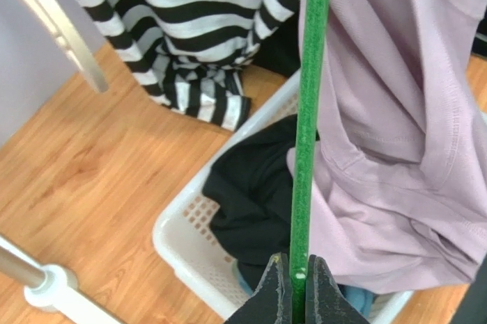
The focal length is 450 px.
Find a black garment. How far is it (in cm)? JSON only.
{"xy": [248, 184], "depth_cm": 50.1}
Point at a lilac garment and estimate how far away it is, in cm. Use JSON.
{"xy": [403, 211], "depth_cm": 40.0}
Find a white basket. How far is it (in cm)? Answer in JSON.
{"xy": [186, 243], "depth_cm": 51.1}
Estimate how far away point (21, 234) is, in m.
0.64
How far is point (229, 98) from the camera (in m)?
0.64
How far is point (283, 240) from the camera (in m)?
0.45
